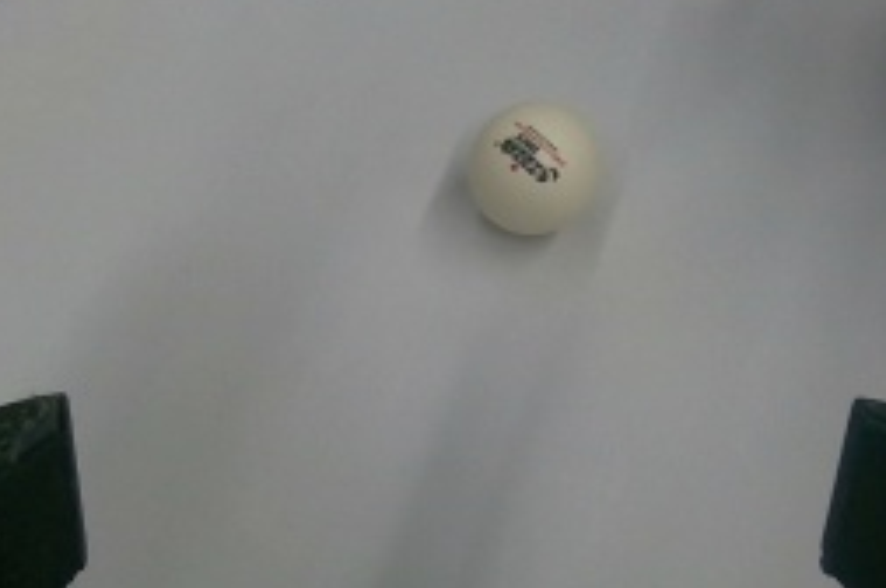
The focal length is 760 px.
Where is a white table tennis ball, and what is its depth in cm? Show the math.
Position in the image: (530, 166)
Endpoints: (535, 103), (535, 232)
Span in the image = 232 − 103 = 129 px
Physical span ≈ 3.8 cm
Distance from the camera = focal length × physical span / span in the image = 760 × 3.8 / 129 = 22.4 cm
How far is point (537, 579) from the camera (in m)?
0.212
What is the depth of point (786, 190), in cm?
25.4
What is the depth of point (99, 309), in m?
0.255
